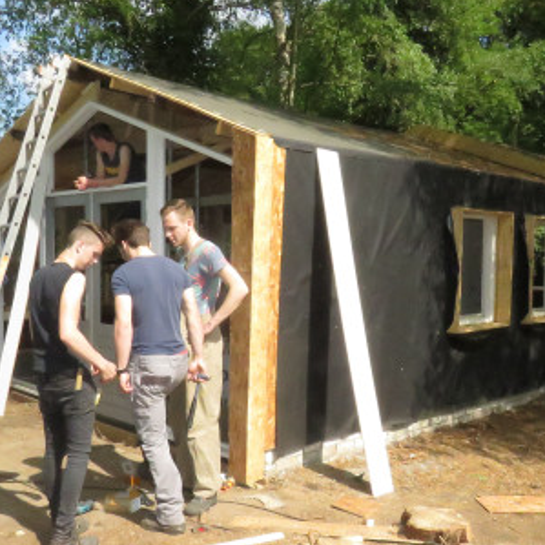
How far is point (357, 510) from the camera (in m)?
4.89
